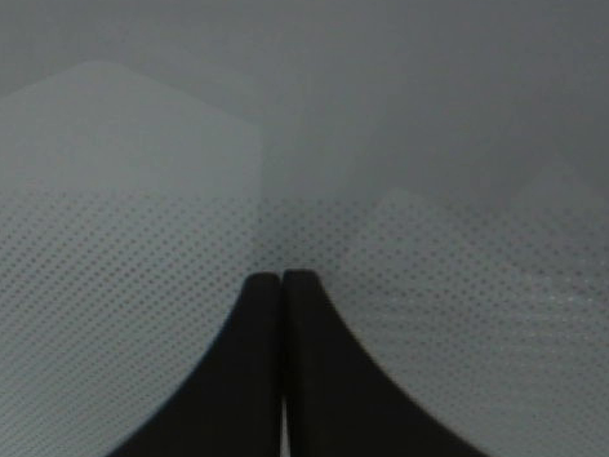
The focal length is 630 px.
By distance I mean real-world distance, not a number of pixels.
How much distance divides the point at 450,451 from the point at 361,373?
19mm

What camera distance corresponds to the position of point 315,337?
0.309 feet

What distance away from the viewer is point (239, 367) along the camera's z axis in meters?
0.09

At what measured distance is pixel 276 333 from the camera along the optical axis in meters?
0.10

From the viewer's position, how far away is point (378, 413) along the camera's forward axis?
0.250 feet

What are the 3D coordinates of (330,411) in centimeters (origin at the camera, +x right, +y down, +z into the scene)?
(0.3, 2.1, 7.6)

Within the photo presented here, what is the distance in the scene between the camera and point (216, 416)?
7.6 centimetres

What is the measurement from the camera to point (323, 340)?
0.09 meters

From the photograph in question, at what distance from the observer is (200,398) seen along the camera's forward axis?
0.261ft

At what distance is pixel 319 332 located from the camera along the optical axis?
95 mm

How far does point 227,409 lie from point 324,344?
0.067 ft

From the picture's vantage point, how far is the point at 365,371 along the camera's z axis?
0.09 meters

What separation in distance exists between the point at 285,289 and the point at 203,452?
44mm

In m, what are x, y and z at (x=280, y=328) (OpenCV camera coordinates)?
(-0.004, 0.015, 0.100)

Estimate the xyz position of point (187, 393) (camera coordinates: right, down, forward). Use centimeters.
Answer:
(-1.5, 2.1, 8.1)
